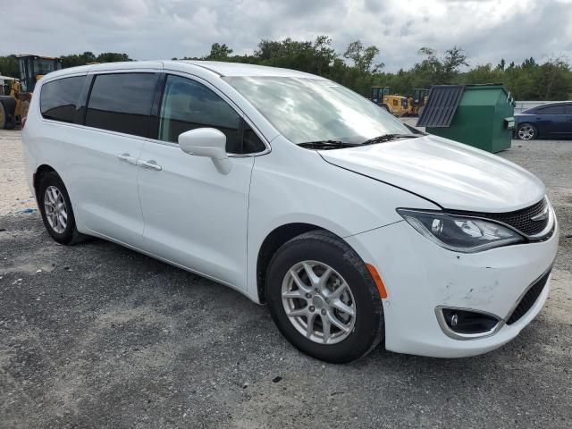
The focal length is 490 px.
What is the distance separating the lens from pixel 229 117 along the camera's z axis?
3148mm

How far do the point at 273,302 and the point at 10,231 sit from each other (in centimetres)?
401

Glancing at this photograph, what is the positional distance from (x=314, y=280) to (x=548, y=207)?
61.3 inches

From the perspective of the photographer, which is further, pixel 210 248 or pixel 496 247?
pixel 210 248

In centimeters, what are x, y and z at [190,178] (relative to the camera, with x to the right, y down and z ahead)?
(-63, -24, 323)

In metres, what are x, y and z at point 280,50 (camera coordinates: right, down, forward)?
(-0.95, -26.74, 79.94)

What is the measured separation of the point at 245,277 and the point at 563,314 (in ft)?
7.47

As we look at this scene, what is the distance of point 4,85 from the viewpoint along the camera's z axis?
26.8m

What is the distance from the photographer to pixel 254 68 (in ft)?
12.2

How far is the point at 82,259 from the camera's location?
457cm

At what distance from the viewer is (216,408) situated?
2.48m

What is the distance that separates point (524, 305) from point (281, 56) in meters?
74.8

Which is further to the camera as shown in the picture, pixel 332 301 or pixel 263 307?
pixel 263 307

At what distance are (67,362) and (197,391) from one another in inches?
33.9

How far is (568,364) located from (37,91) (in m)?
5.08

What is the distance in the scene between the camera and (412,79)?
61562 millimetres

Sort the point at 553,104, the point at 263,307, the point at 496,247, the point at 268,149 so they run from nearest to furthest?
the point at 496,247, the point at 268,149, the point at 263,307, the point at 553,104

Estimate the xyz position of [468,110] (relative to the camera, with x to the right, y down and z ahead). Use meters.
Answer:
(4.44, -2.53, 11.90)

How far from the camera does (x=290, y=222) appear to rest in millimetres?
2742

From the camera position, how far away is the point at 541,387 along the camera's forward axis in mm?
2643

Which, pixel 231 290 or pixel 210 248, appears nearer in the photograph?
pixel 210 248

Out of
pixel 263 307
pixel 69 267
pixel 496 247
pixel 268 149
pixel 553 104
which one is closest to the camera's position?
pixel 496 247

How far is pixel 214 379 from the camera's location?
2729mm
